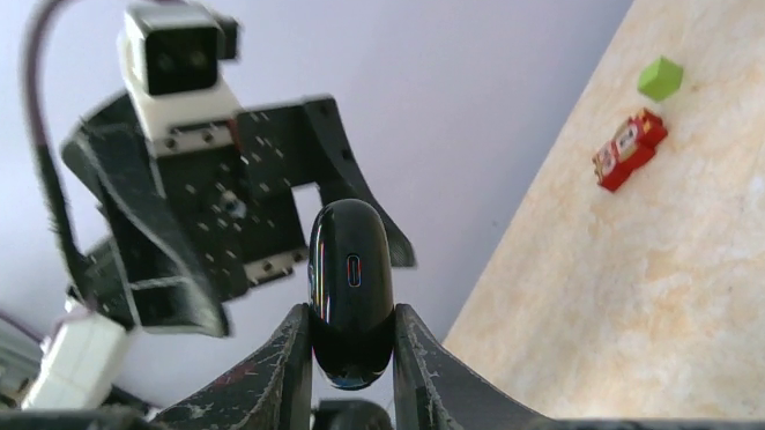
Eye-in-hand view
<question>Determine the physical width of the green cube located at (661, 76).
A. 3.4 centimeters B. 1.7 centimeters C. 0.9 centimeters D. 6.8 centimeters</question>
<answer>A</answer>
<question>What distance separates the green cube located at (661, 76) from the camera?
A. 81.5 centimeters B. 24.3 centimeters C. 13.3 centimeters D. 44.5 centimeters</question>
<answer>D</answer>
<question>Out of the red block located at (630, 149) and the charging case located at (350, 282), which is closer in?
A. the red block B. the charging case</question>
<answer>B</answer>
